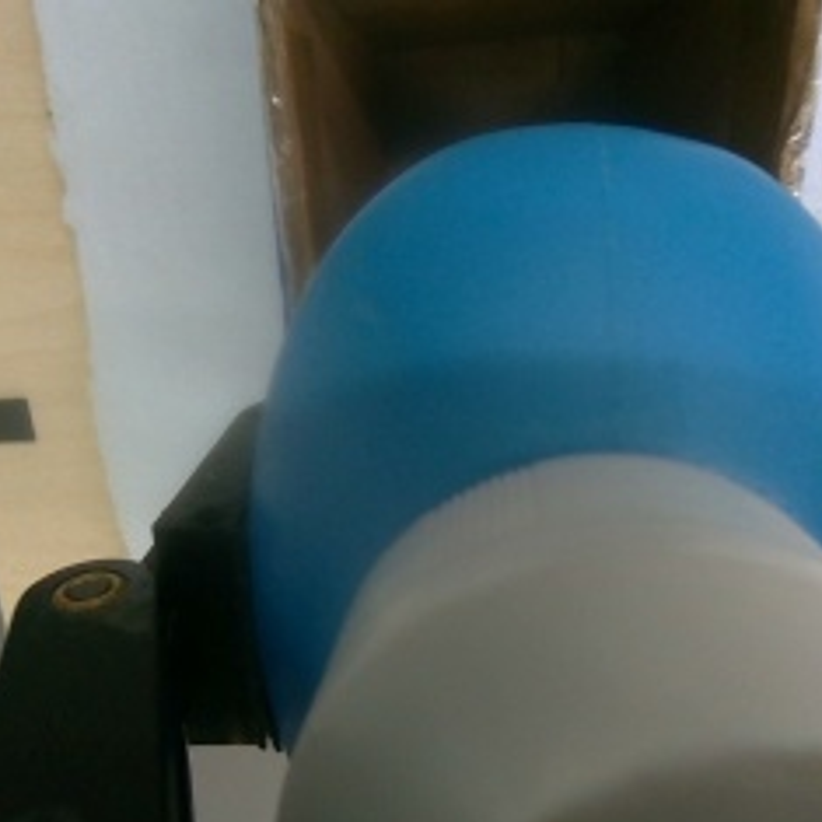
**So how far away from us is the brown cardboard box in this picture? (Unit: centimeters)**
22.6 cm.

